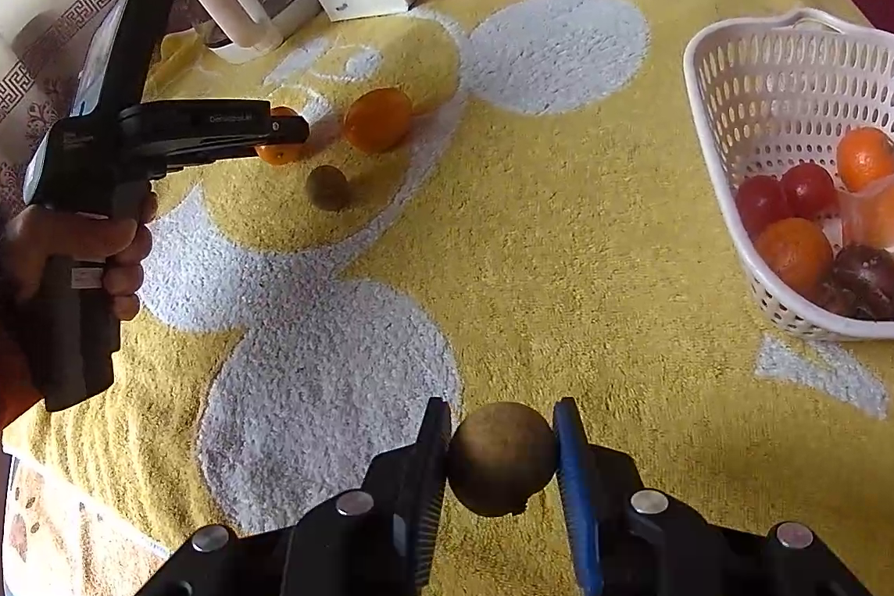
Pushing the small kiwi at (504, 452) to the white basket at (777, 89) moves it, in depth from the camera, farther
In this photo, the way the small kiwi at (504, 452) must go, left or right, to reach the white basket at (777, 89) is right.
Vertical direction in the photo, the small kiwi at (504, 452) to the white basket at (777, 89): up.
